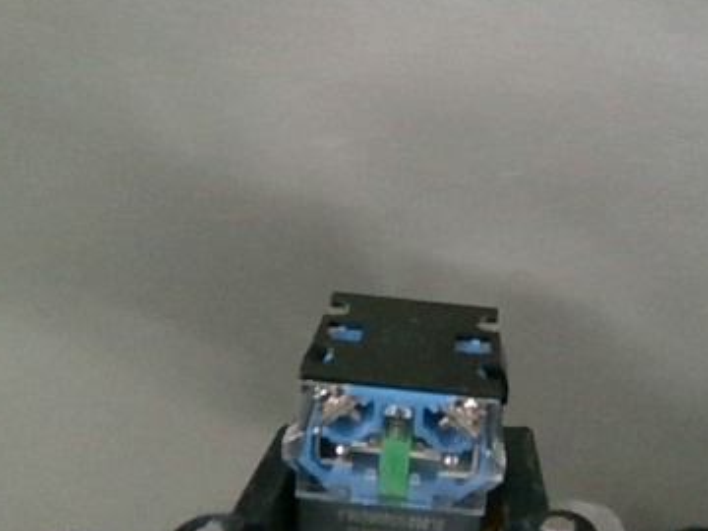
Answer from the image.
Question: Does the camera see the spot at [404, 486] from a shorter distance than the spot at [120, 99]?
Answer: yes

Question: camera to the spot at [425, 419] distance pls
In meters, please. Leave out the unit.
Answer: 0.131

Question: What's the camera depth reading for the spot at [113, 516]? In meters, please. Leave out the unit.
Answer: 0.281

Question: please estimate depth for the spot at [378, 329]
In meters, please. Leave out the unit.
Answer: 0.145

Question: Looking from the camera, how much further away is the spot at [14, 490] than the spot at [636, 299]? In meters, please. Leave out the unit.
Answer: 0.093

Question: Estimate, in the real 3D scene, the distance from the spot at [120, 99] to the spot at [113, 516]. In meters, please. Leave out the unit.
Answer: 0.154

